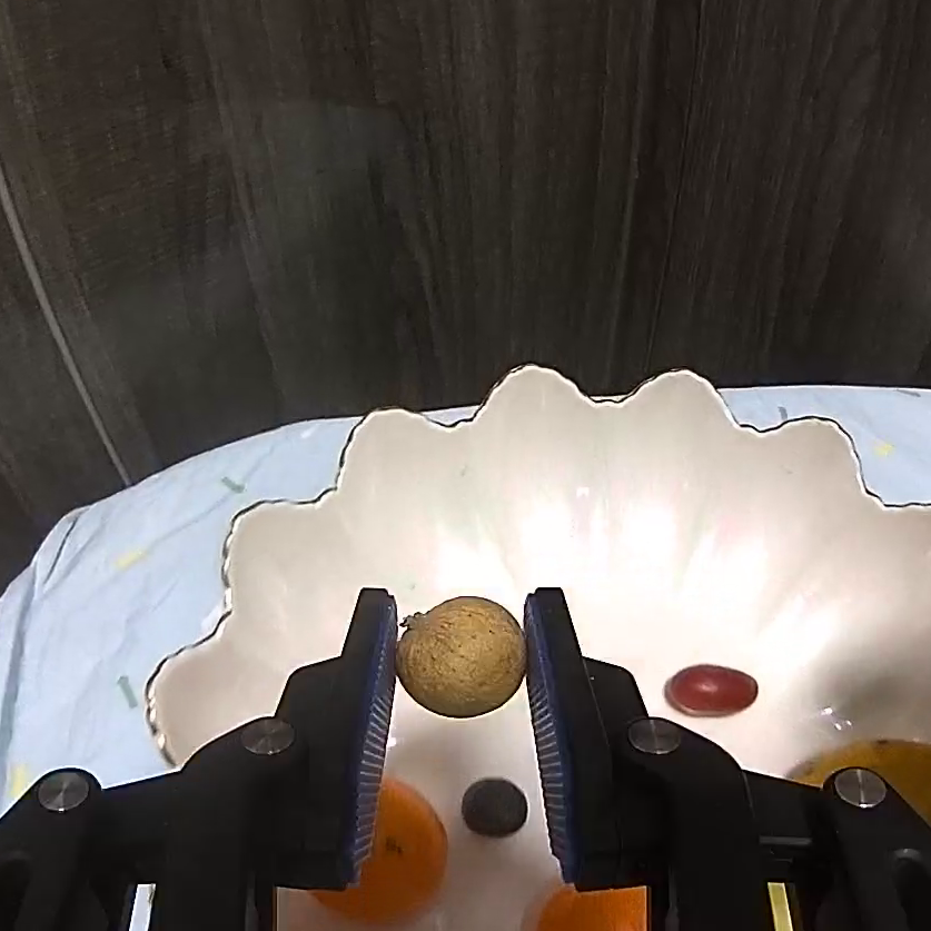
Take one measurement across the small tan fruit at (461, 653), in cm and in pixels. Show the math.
True size ≈ 2.1 cm
Opposite edges: (461, 596), (461, 719)
Size in pixels = 719 - 596 = 123 px
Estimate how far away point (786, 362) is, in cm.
48.6
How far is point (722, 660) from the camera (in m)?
0.239
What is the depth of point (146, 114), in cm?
25.8
